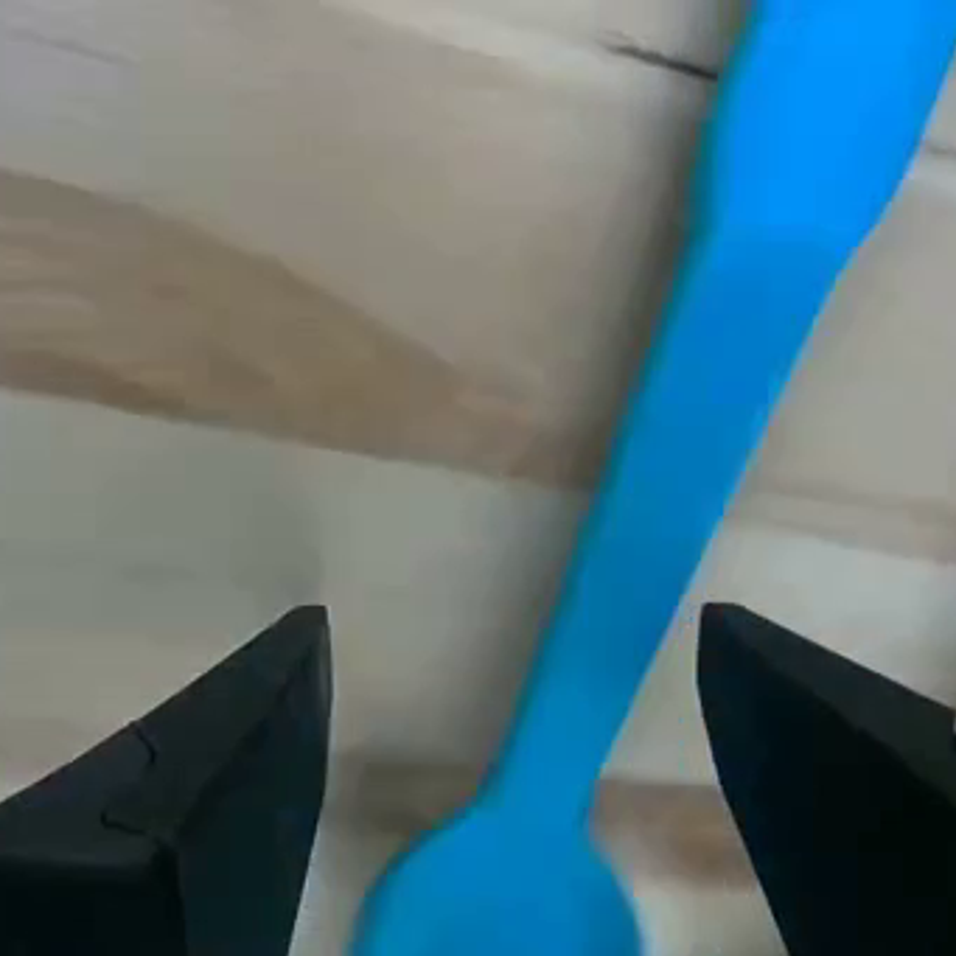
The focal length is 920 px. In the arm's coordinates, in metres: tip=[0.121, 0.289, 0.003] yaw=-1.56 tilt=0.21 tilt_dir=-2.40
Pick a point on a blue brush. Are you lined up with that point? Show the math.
Blue brush: at (735, 393)
Where the gripper would land: (530, 638)
Error right in the image ≈ 0.021 m
Error up in the image ≈ 0.032 m
Image right, in the arm's axes = (cos(yaw), sin(yaw)) = (cos(-1.56), sin(-1.56)) = (0.011, -1.000)
Image up, in the arm's axes = (-sin(yaw), cos(yaw)) = (1.000, 0.011)
Move = error right * image right + error up * image up = 0.021 * (0.011, -1.000) + 0.032 * (1.000, 0.011) = (0.032, -0.021) m
New position = tip + move = (0.121, 0.289) + (0.032, -0.021) = (0.153, 0.268) m
Distance to move = sqrt(0.032^2 + (-0.021)^2) = 0.038 m
Lined up (within 0.02 m)? 0.038 >= 0.02, so no
